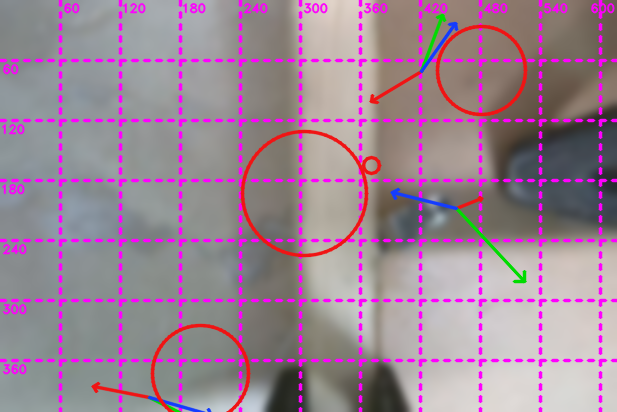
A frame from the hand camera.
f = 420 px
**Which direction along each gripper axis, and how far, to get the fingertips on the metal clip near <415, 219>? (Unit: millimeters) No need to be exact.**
Right 19 millimetres / up 31 millimetres / forward 18 millimetres.

